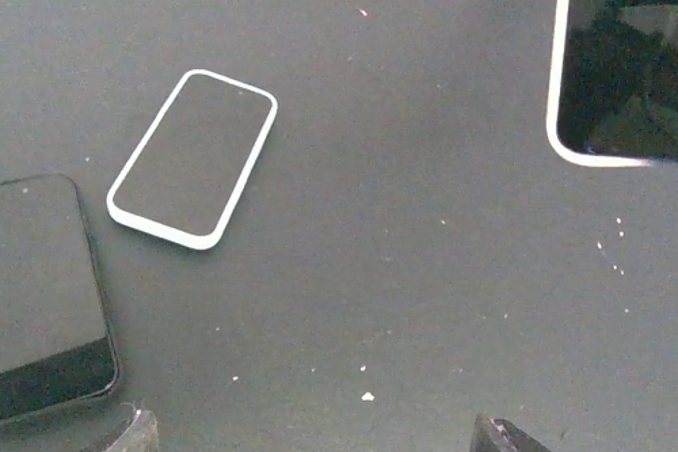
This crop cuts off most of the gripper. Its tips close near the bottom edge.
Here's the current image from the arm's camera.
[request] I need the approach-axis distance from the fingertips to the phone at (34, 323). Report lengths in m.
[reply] Roughly 0.171 m
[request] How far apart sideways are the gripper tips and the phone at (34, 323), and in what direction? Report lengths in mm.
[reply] Left: 153 mm
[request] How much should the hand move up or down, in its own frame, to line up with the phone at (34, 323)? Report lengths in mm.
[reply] Down: 83 mm
